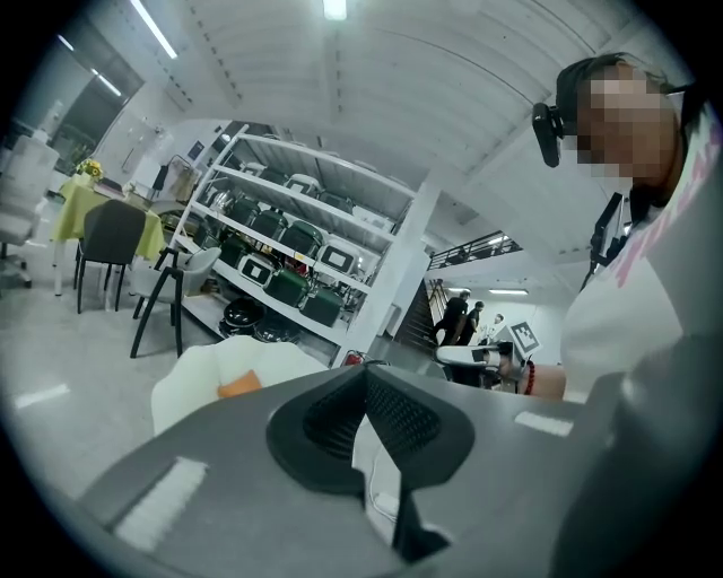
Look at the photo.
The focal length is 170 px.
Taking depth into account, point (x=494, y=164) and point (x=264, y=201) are 2493 mm apart.
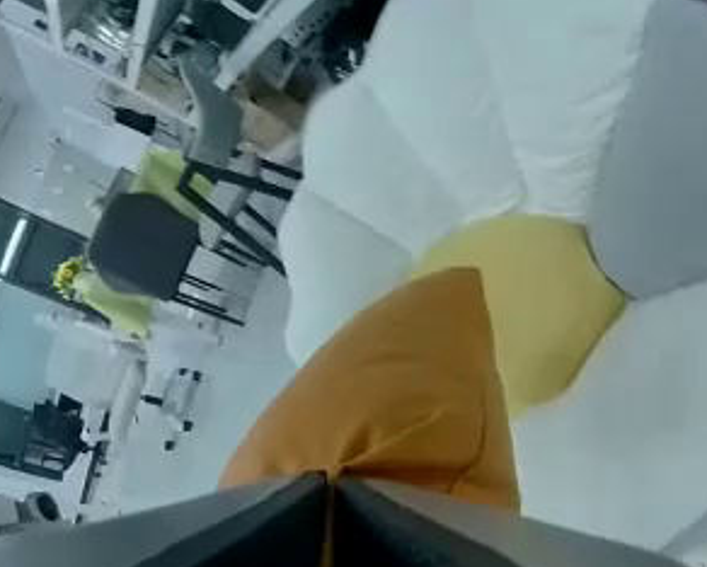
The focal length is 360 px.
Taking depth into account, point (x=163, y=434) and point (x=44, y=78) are 4488 mm apart.
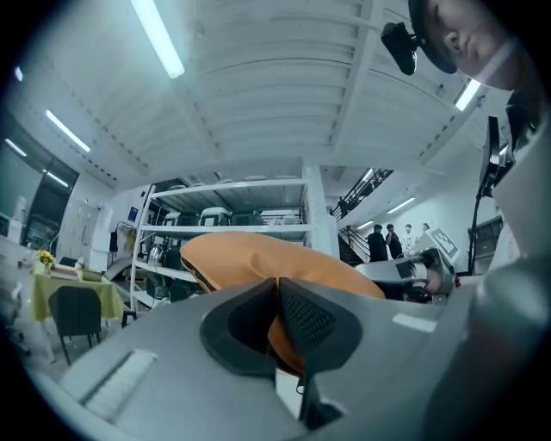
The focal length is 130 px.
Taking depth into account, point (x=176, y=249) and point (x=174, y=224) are 330 mm apart.
